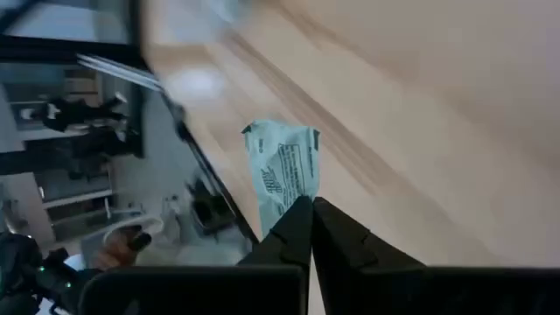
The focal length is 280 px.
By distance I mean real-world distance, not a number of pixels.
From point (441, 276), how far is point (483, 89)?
0.135 metres

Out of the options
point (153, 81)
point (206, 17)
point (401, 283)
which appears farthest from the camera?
point (153, 81)

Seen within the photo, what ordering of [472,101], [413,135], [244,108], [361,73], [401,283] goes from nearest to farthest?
[401,283]
[472,101]
[413,135]
[361,73]
[244,108]

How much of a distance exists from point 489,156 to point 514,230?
0.121ft

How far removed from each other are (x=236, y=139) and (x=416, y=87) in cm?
23.5

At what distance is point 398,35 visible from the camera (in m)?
0.164

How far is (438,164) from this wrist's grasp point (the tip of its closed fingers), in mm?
93

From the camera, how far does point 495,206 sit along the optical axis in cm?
13.9

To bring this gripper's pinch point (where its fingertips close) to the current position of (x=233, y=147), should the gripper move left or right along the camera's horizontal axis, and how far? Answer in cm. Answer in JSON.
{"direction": "left", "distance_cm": 7.3}

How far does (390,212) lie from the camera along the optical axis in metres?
0.190

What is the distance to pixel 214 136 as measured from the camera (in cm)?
41.2

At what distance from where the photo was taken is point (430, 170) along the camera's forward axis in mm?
163

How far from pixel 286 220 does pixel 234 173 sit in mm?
302

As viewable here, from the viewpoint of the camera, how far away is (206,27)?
0.376m

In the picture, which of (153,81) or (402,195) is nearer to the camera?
(402,195)

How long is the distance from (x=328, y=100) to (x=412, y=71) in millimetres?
69

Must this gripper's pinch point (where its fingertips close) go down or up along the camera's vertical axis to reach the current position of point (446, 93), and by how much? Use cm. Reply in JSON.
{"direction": "up", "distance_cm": 5.4}

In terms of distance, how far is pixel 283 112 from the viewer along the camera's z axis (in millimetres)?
267

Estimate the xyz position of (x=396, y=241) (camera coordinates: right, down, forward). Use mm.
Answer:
(77, 54, 189)

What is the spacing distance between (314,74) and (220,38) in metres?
0.176

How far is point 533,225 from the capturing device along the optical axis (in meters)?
0.128

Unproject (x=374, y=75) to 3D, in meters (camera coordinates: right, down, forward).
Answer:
(0.059, -0.055, 0.182)

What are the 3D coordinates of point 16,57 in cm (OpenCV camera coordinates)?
(-44.6, -17.4, 47.4)

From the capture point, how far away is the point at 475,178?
0.145 meters

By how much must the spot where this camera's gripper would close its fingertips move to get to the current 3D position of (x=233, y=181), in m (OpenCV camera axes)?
(-0.075, 0.009, 0.272)

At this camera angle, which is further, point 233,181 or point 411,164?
point 233,181

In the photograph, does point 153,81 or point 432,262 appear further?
point 153,81
